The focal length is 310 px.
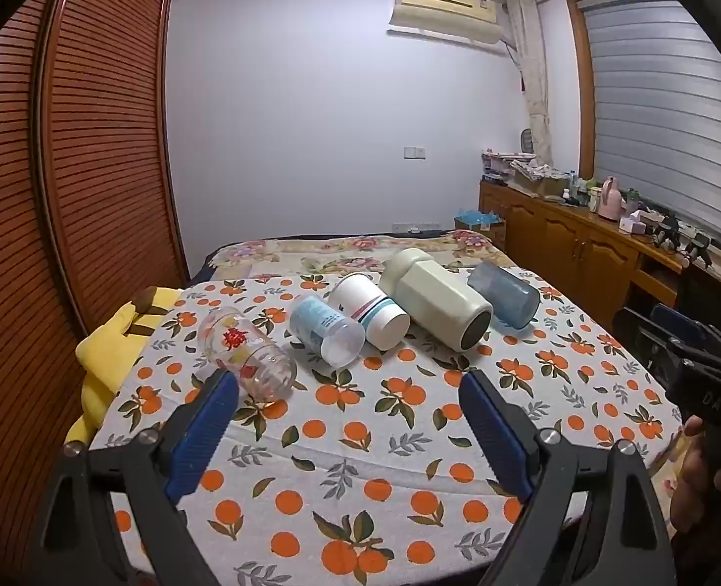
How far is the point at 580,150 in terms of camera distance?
1.52 metres

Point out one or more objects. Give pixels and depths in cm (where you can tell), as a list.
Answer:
- clear glass cup (249, 355)
- large cream bottle-shaped cup (434, 303): 33.7 cm
- white cup (370, 315): 33.6 cm
- orange-print cloth (353, 436): 24.3 cm
- slatted wooden wardrobe (80, 134)
- yellow plush toy (110, 347): 41.1 cm

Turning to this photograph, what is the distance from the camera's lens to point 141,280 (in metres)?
0.86

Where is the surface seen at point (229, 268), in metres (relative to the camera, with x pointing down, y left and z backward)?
(-0.100, 0.539, -1.167)

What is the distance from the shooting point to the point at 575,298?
1.38 meters

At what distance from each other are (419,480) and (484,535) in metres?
0.07

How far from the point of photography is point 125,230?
0.76 meters

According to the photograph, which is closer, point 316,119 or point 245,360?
point 245,360

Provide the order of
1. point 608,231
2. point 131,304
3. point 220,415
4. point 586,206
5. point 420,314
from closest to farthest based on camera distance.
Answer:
point 220,415 < point 420,314 < point 131,304 < point 608,231 < point 586,206

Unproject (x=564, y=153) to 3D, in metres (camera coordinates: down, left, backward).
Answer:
(-1.017, -1.514, -1.687)

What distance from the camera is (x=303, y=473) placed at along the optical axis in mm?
206

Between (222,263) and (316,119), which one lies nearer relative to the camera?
(222,263)

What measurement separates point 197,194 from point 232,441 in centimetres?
226.2

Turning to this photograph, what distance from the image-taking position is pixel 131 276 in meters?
0.80

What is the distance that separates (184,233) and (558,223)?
103.54 inches

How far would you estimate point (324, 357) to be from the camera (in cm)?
30.6

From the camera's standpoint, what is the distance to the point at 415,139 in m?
2.08

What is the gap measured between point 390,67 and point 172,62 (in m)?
1.65
